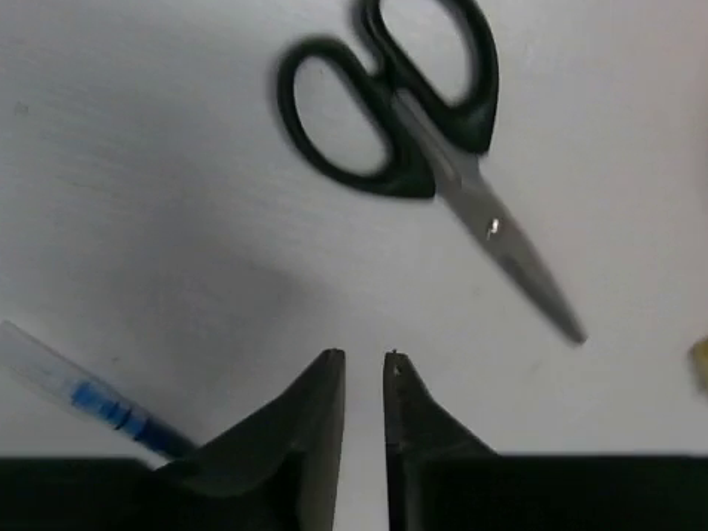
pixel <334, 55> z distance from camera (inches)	7
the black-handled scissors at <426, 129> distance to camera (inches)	7
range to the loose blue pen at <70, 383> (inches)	8
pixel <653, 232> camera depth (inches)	9
